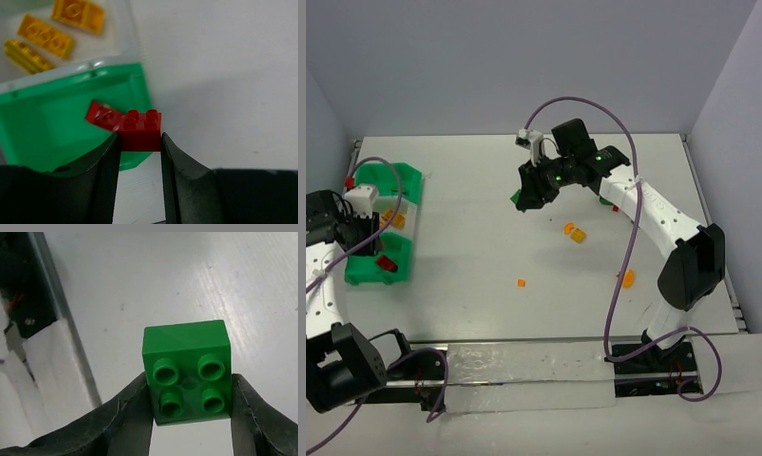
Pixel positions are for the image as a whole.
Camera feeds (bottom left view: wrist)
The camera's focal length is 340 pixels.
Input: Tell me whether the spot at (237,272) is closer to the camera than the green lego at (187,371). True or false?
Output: False
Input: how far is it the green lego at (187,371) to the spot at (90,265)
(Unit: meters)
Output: roughly 0.392 meters
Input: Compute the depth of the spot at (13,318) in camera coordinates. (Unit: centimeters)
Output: It's about 55.3 centimeters away.
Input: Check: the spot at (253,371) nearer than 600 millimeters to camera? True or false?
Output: True
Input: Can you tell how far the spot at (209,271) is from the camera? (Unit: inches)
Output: Roughly 15.0 inches.
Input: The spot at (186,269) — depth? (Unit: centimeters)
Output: It's about 39.9 centimeters away.
